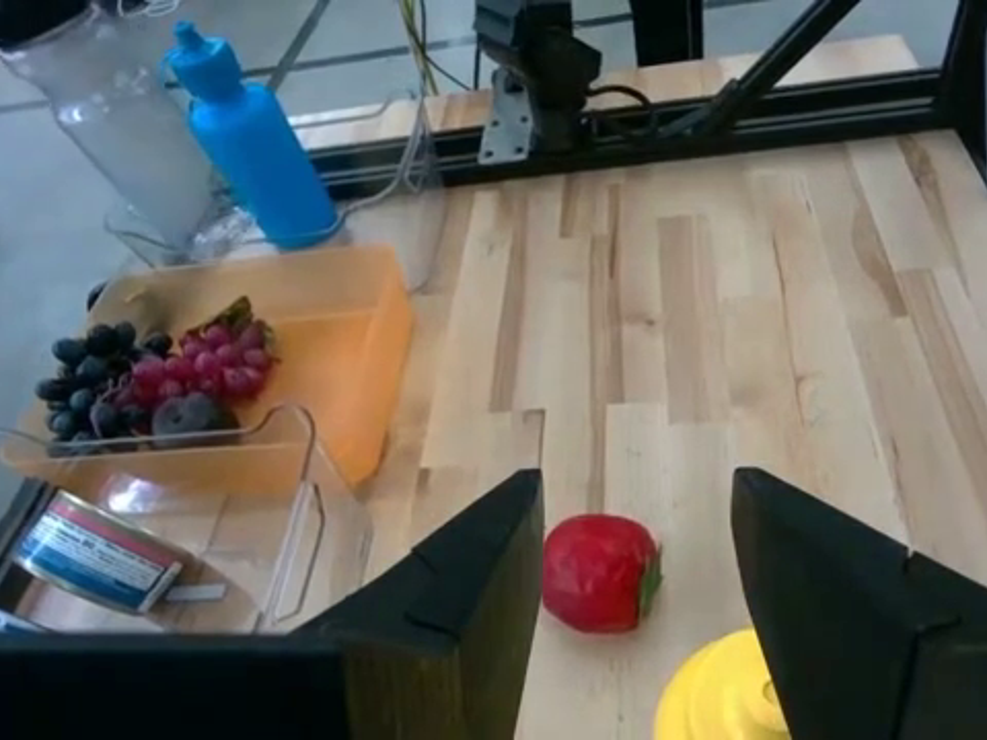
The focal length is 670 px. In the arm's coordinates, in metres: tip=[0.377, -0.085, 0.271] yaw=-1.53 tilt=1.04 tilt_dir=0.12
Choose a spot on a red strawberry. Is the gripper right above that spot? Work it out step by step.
Red strawberry: at (601, 551)
Going straight down, the gripper lands at: (679, 704)
Error right in the picture ≈ -0.034 m
Error up in the picture ≈ 0.093 m
Picture right, in the arm's axes = (cos(yaw), sin(yaw)) = (cos(-1.53), sin(-1.53)) = (0.041, -0.999)
Picture up, in the arm's axes = (-sin(yaw), cos(yaw)) = (0.999, 0.041)
Move = error right · picture right + error up · picture up = -0.034 · (0.041, -0.999) + 0.093 · (0.999, 0.041) = (0.092, 0.038) m
Target = tip + move = (0.377, -0.085) + (0.092, 0.038) = (0.469, -0.047) m
Distance to move = √(0.092² + 0.038²) = 0.100 m
Lined up (within 0.02 m)? 0.100 ≥ 0.02, so no
